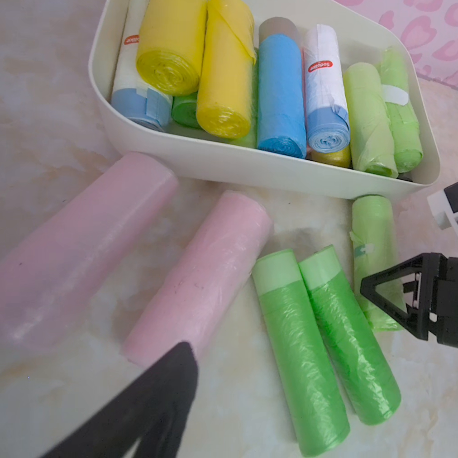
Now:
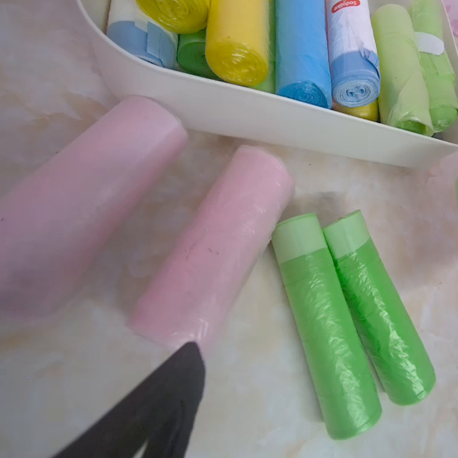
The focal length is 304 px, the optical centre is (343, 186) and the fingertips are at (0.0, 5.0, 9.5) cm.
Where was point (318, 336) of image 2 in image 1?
[292, 361]
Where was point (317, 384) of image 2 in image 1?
[291, 406]
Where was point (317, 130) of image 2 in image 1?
[293, 176]
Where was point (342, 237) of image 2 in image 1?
[315, 270]
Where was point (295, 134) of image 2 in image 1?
[274, 180]
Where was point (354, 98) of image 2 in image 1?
[327, 146]
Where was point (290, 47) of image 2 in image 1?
[269, 107]
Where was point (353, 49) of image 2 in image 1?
[325, 105]
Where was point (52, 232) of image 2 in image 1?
[61, 274]
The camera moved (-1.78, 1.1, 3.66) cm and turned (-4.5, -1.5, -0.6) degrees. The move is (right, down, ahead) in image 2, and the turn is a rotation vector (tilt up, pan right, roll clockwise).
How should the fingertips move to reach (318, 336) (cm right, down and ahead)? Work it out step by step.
Same point in image 1: (292, 361)
Lens distortion: small
Without the rotation = (292, 361) rotated by (4.5, 1.5, 0.6) degrees = (300, 329)
Disparity in x = 300 − 318 = -18 px
Pixels from centre = 300 − 343 = -43 px
Depth = (focal length × move right − pixels from centre × move ahead) / disparity = (304 × (-1.78) − (-43) × 3.66) / (-18) = (-541.12 − (-157.38)) / (-18) = -383.74 / (-18) = 21.3 cm
Right of the camera ≈ -1.7 cm
Down from the camera ≈ 9.9 cm
From the fingertips = (right, down, depth) − fingertips = (-1.7, 9.9, 21.3) − (0.0, 5.0, 9.5) = (-1.7, 4.9, 11.8) cm
Between the fingers? no
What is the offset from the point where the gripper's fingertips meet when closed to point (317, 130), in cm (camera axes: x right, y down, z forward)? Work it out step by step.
Same point in image 1: (293, 176)
Lens distortion: small, but non-square pixels can throw off triangulation
Depth ≈ 25.8 cm
Right of the camera ≈ -2.2 cm
Down from the camera ≈ -4.5 cm
From the fingertips = (right, down, depth) − fingertips = (-2.2, -4.5, 25.8) − (0.0, 5.0, 9.5) = (-2.2, -9.5, 16.3) cm
Between the fingers? no
